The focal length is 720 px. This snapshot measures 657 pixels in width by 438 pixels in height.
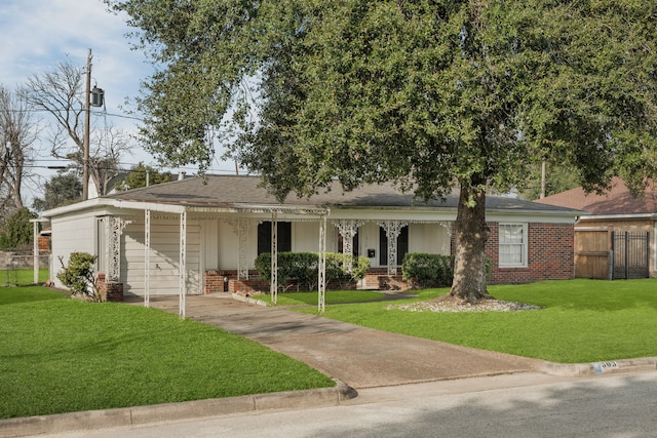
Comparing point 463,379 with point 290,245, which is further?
point 290,245

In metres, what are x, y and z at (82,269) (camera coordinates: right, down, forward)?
(-6.47, 1.32, 18.91)

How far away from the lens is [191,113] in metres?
14.7

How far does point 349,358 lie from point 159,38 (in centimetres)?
891

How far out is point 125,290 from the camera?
2125cm

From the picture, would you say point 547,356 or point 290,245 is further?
point 290,245

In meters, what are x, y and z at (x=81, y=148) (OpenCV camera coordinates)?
(-15.99, -4.59, 46.50)

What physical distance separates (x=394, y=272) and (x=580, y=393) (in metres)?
15.7

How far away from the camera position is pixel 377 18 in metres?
13.0

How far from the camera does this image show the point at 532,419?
7500 millimetres

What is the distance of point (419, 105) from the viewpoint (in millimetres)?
12836

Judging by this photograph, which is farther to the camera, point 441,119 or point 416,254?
point 416,254

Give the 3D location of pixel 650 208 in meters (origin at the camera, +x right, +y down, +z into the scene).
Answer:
(13.76, -0.44, 30.70)

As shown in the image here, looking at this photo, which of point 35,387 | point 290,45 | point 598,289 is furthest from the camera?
point 598,289

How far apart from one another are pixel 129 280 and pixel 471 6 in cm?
1280

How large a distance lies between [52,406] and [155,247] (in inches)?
576

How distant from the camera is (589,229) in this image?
1236 inches

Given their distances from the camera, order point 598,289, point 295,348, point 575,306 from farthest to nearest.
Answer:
point 598,289 → point 575,306 → point 295,348

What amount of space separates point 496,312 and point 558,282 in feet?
35.5

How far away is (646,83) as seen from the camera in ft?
43.6

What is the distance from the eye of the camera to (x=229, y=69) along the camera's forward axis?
553 inches

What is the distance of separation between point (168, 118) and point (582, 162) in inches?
372

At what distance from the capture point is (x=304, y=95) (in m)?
15.2
